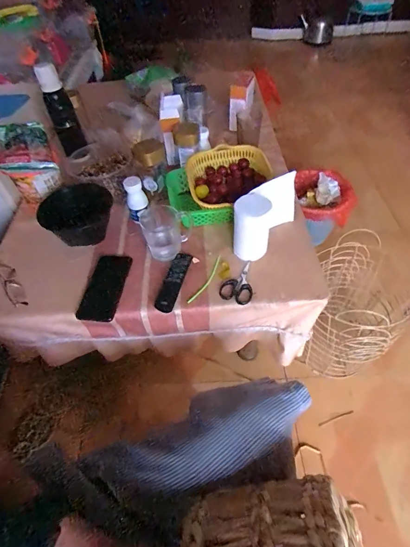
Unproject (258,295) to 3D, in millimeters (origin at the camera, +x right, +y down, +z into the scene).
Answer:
(105, 43, 633)

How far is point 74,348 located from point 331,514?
591 millimetres

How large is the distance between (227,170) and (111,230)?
330 millimetres

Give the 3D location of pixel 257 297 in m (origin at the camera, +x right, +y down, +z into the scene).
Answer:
(0.103, 0.048, 0.633)

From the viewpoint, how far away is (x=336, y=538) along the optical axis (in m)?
0.31

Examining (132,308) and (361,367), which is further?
(361,367)

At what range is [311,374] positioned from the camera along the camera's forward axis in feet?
3.21

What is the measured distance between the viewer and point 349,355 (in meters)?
0.81

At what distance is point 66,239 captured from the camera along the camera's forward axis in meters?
0.73

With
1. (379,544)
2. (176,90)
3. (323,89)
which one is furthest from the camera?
(323,89)

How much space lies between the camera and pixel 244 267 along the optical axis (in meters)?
0.69

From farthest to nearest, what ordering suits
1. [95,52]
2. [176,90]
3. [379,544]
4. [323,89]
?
[323,89], [95,52], [176,90], [379,544]

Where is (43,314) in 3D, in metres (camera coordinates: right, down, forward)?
(-0.318, 0.081, 0.635)

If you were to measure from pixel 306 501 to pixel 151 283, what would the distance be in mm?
444

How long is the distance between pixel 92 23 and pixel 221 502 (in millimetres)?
1899

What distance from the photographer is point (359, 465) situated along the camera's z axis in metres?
0.82

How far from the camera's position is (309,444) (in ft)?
2.81

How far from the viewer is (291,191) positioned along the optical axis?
0.71 meters

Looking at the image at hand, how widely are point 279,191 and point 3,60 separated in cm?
113.4

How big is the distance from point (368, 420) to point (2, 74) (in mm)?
1662

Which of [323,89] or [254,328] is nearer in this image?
[254,328]

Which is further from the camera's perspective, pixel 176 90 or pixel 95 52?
pixel 95 52

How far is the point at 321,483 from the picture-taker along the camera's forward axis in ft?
1.27
